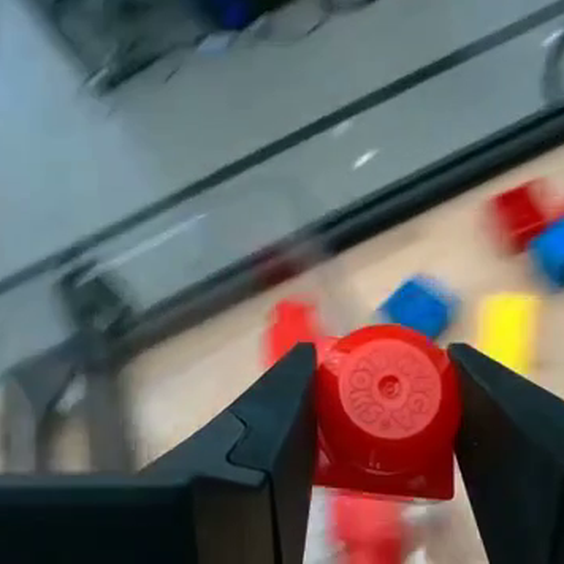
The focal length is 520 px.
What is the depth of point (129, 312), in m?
0.348
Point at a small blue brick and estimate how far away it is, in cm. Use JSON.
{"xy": [422, 304], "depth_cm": 28.7}
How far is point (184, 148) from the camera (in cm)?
184.8
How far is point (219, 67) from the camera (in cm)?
204.7
